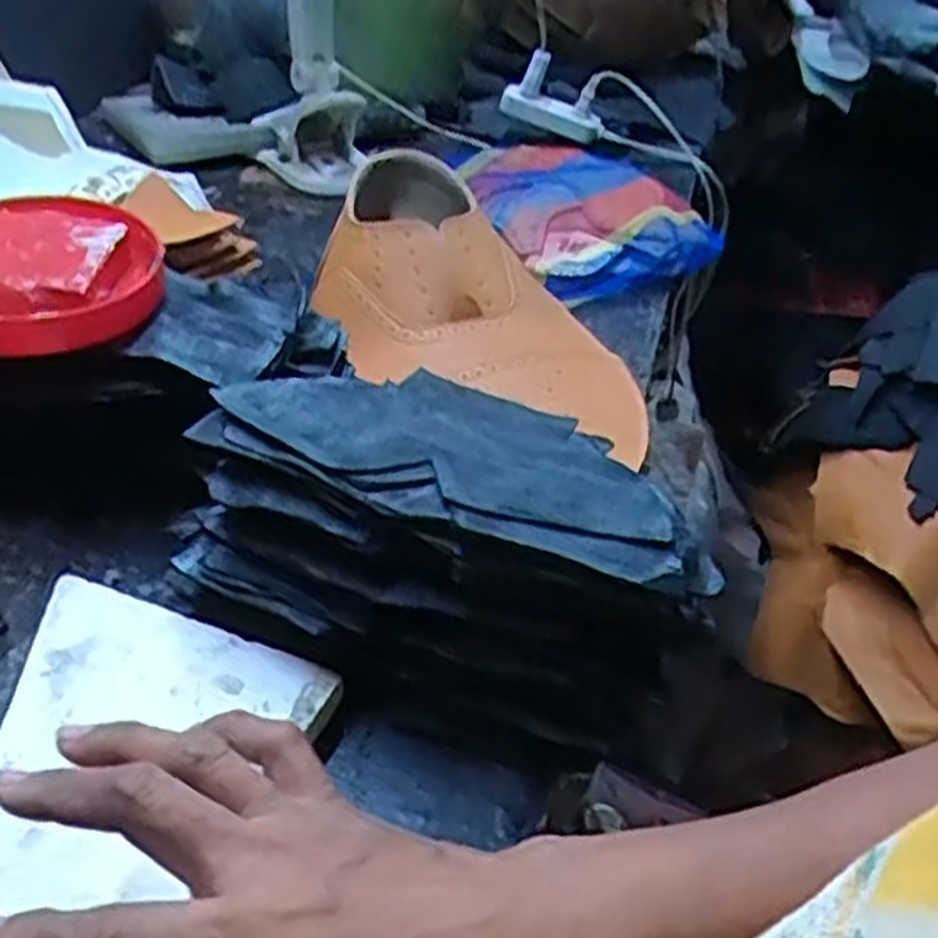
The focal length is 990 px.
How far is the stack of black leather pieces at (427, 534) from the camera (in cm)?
42.4
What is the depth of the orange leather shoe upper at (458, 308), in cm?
65.6
